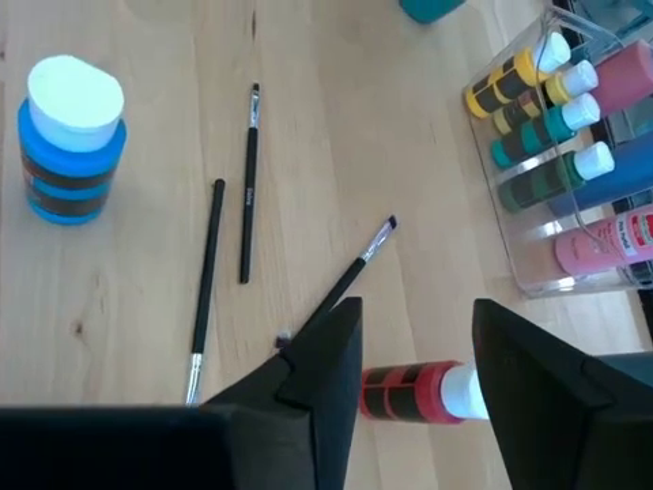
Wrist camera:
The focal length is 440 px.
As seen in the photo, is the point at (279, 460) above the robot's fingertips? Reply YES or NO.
NO
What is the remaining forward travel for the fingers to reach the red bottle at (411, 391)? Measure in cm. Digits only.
10.5
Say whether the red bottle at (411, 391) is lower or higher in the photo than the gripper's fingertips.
lower
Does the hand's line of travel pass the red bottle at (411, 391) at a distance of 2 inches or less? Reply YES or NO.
NO
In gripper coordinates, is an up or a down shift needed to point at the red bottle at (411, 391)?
down
